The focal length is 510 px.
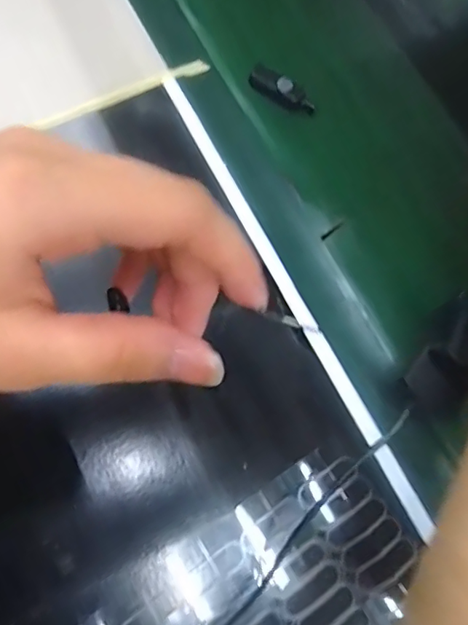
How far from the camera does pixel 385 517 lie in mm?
309

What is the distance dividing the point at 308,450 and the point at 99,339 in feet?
0.728

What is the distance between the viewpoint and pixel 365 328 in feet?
1.116

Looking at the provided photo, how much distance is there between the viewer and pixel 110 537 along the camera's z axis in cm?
29.4

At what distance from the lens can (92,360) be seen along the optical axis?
12.1cm

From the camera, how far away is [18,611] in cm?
27.8

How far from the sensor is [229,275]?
13.1 centimetres

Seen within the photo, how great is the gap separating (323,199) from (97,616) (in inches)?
11.95

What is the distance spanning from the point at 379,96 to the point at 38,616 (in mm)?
436

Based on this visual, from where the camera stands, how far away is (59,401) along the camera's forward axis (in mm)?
308

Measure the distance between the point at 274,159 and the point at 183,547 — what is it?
27.3 centimetres

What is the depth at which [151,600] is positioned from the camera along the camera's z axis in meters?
0.286

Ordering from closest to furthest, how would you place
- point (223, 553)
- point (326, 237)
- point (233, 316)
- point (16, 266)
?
point (16, 266) < point (223, 553) < point (233, 316) < point (326, 237)

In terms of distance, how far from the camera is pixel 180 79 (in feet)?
1.275

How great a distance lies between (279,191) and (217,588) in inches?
10.31

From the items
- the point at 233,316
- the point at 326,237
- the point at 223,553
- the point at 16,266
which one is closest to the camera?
the point at 16,266

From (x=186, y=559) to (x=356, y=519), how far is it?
0.328 ft

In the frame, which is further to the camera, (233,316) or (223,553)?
(233,316)

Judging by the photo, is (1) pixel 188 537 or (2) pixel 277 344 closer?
(1) pixel 188 537

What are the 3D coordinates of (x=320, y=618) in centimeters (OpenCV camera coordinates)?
(4.7, 16.6, 29.3)

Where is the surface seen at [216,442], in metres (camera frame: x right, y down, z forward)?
(-0.011, 0.079, 0.317)

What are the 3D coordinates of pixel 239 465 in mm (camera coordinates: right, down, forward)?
(3, 91, 313)

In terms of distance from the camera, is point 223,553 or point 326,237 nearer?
point 223,553
